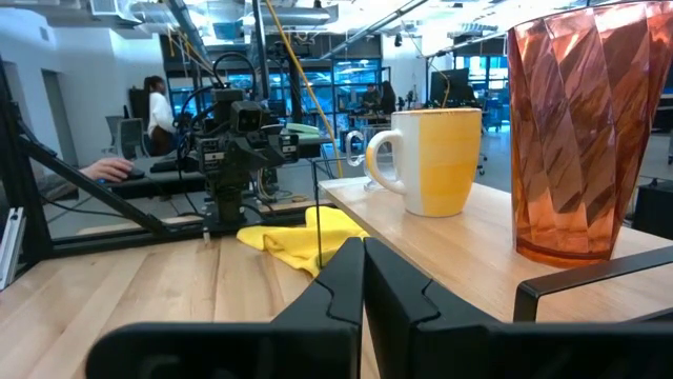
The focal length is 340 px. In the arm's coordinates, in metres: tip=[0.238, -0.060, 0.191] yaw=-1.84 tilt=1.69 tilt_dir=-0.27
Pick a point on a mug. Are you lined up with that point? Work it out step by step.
Mug: pixel (433, 137)
Spot straight below the gripper: below the picture
Gap right in the picture ≈ 0.078 m
Gap up in the picture ≈ 0.204 m
Picture right, in the arm's axes = (cos(yaw), sin(yaw)) = (cos(-1.84), sin(-1.84)) = (-0.266, -0.964)
Picture up, in the arm's axes = (-sin(yaw), cos(yaw)) = (0.964, -0.266)
Move = gap right * picture right + gap up * picture up = 0.078 * (-0.266, -0.964) + 0.204 * (0.964, -0.266) = (0.176, -0.129) m
Target = tip + move = (0.238, -0.060) + (0.176, -0.129) = (0.414, -0.189) m
Length of the move = sqrt(0.176^2 + (-0.129)^2) = 0.218 m
Lined up (within 0.02 m)? 0.218 >= 0.02, so no
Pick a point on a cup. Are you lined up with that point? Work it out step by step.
Cup: pixel (382, 156)
Spot straight below the gripper: below the picture
Gap right in the picture ≈ 0.038 m
Gap up in the picture ≈ 0.249 m
Picture right, in the arm's axes = (cos(yaw), sin(yaw)) = (cos(-1.84), sin(-1.84)) = (-0.266, -0.964)
Picture up, in the arm's axes = (-sin(yaw), cos(yaw)) = (0.964, -0.266)
Move = gap right * picture right + gap up * picture up = 0.038 * (-0.266, -0.964) + 0.249 * (0.964, -0.266) = (0.230, -0.103) m
Target = tip + move = (0.238, -0.060) + (0.230, -0.103) = (0.468, -0.163) m
Length of the move = sqrt(0.230^2 + (-0.103)^2) = 0.252 m
Lined up (within 0.02 m)? 0.252 >= 0.02, so no
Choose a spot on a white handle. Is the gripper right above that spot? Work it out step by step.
White handle: pixel (391, 136)
Spot straight below the gripper: below the picture
Gap right in the picture ≈ 0.044 m
Gap up in the picture ≈ 0.227 m
Picture right, in the arm's axes = (cos(yaw), sin(yaw)) = (cos(-1.84), sin(-1.84)) = (-0.266, -0.964)
Picture up, in the arm's axes = (-sin(yaw), cos(yaw)) = (0.964, -0.266)
Move = gap right * picture right + gap up * picture up = 0.044 * (-0.266, -0.964) + 0.227 * (0.964, -0.266) = (0.207, -0.103) m
Target = tip + move = (0.238, -0.060) + (0.207, -0.103) = (0.445, -0.163) m
Length of the move = sqrt(0.207^2 + (-0.103)^2) = 0.231 m
Lined up (within 0.02 m)? 0.231 >= 0.02, so no
